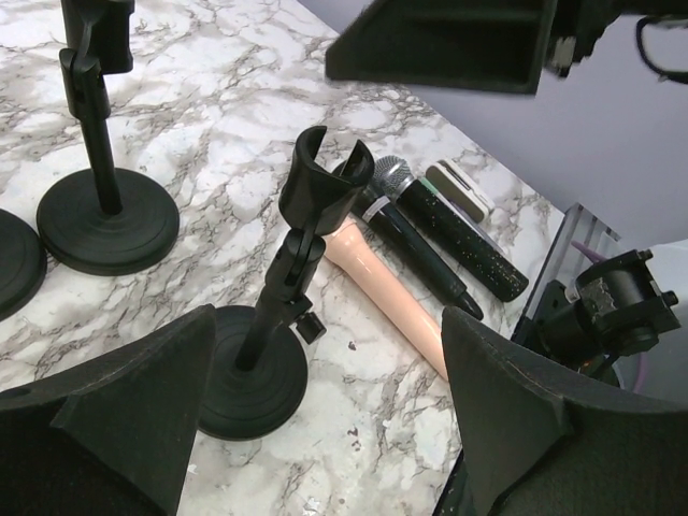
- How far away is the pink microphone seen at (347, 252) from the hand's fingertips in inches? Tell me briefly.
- About 10.8 in.
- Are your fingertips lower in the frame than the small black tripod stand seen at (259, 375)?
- No.
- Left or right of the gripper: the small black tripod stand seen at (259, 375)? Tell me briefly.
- Left, I think.
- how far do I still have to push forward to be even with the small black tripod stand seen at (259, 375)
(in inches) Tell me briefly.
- The small black tripod stand seen at (259, 375) is 2.7 in ahead.
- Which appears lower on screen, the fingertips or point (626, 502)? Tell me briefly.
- Point (626, 502) is lower in the 2D image.
